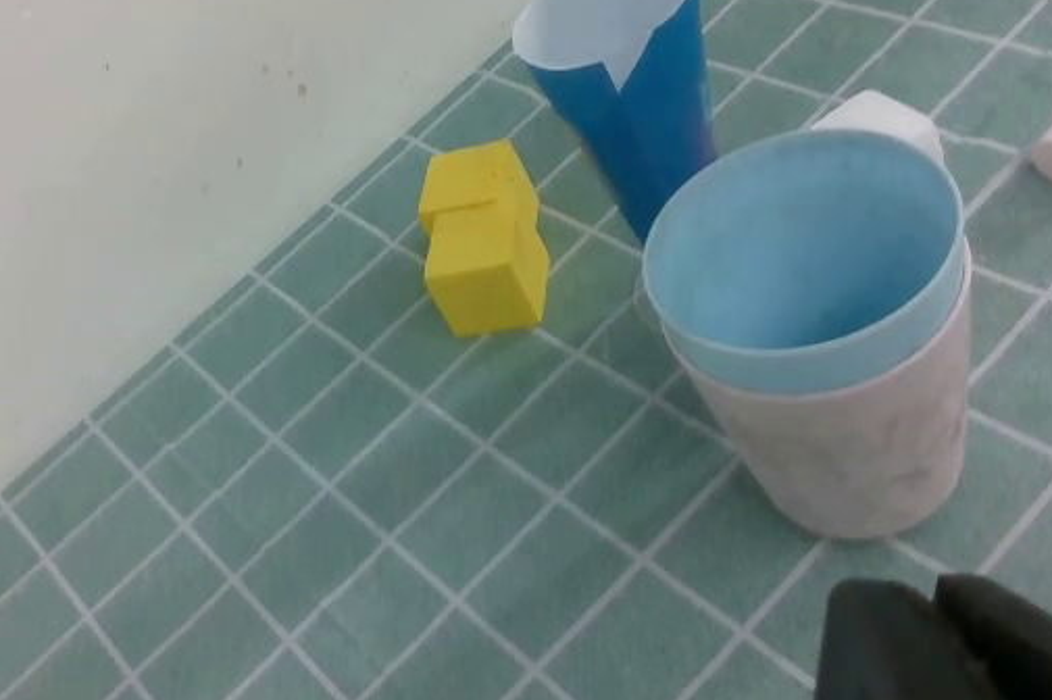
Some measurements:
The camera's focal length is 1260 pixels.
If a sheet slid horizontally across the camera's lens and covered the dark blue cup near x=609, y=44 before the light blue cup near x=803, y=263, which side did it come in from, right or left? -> left
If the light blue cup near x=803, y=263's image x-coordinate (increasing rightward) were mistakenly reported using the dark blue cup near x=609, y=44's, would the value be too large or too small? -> too small
